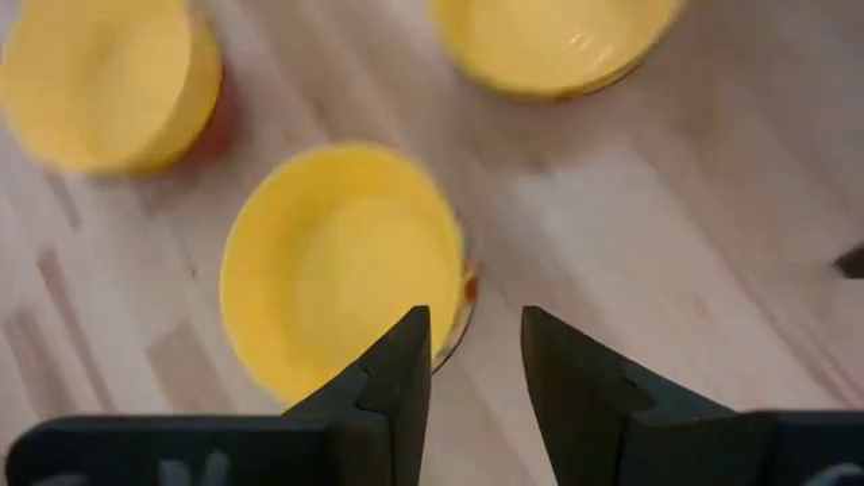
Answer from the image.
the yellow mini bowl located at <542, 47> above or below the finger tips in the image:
above
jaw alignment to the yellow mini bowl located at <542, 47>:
right 0.049 m and up 0.073 m
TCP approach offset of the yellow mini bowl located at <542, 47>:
0.168 m
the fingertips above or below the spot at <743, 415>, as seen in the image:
above
